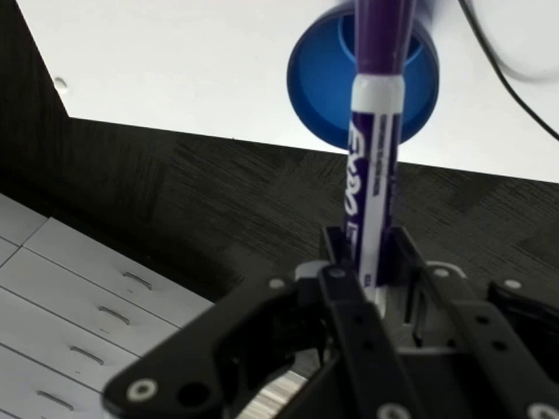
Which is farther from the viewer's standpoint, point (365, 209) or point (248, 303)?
point (365, 209)

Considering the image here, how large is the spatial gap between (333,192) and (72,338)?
92.8 centimetres

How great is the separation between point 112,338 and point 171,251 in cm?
36.7

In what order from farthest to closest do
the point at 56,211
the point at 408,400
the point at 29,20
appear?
the point at 56,211, the point at 29,20, the point at 408,400

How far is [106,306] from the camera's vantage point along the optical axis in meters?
1.437

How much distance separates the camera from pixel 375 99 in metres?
0.130

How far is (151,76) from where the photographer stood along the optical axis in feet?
1.143

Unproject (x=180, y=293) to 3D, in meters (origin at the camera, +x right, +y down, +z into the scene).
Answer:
(-0.358, 0.307, 1.562)

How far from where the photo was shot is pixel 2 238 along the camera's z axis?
143.8 cm

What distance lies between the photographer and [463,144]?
0.987 ft

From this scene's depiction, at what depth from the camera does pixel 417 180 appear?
41.25 inches

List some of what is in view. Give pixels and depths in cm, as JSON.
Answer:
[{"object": "purple-and-white marker", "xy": [372, 157], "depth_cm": 13.7}]

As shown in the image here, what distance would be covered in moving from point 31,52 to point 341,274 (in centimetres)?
139.0

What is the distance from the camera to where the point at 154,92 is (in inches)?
14.07

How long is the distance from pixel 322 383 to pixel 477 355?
3.2 centimetres

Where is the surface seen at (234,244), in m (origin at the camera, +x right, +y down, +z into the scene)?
(-0.153, 0.119, 1.462)

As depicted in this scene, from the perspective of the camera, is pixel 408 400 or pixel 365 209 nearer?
pixel 408 400

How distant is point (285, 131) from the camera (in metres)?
0.339
